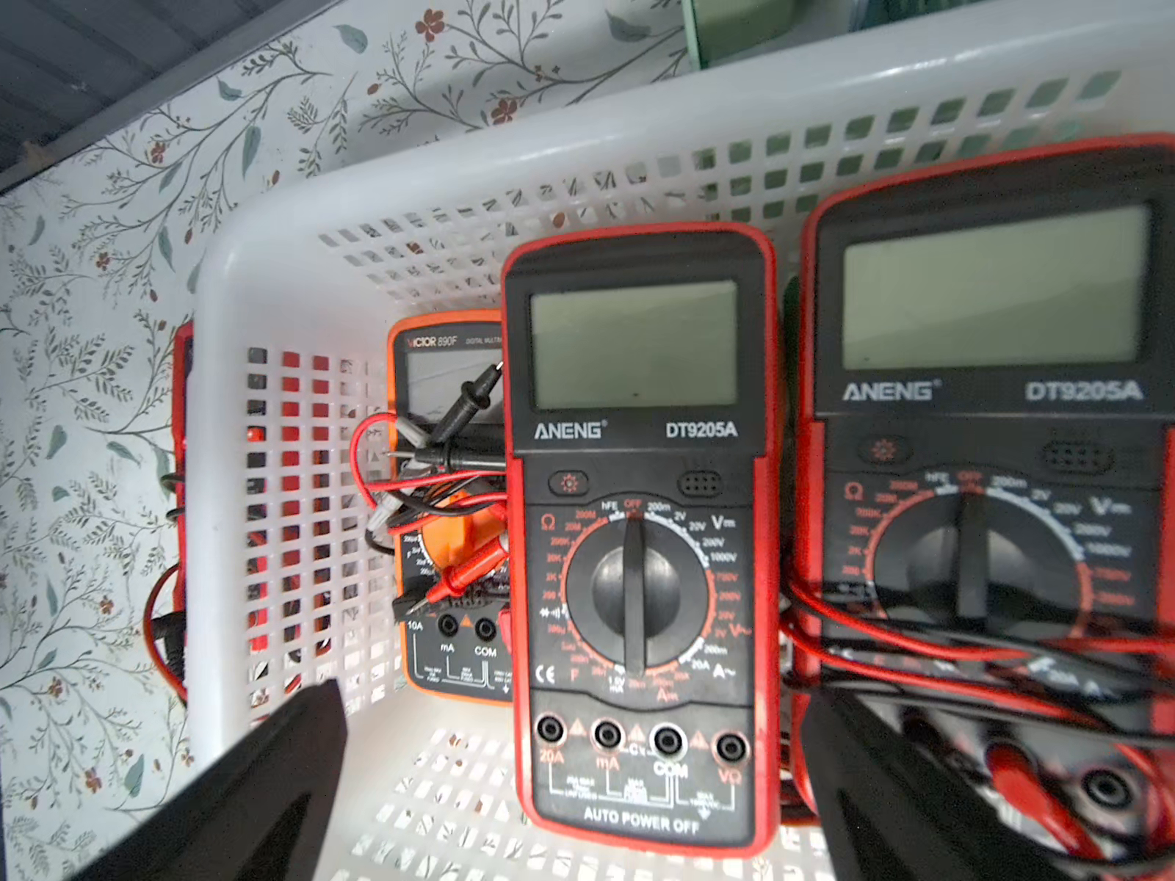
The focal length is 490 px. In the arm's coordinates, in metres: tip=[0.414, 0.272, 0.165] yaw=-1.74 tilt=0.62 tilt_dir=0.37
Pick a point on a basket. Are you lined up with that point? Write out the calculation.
Basket: at (427, 175)
Going straight down, the gripper lands at: (654, 610)
Offset right in the image ≈ -0.074 m
Offset up in the image ≈ 0.136 m
Image right, in the arm's axes = (cos(yaw), sin(yaw)) = (cos(-1.74), sin(-1.74)) = (-0.168, -0.986)
Image up, in the arm's axes = (-sin(yaw), cos(yaw)) = (0.986, -0.168)
Move = offset right × image right + offset up × image up = -0.074 × (-0.168, -0.986) + 0.136 × (0.986, -0.168) = (0.147, 0.050) m
Goal = tip + move = (0.414, 0.272) + (0.147, 0.050) = (0.561, 0.322) m
Length of the move = √(0.147² + 0.050²) = 0.155 m
Lined up (within 0.02 m)? 0.155 ≥ 0.02, so no
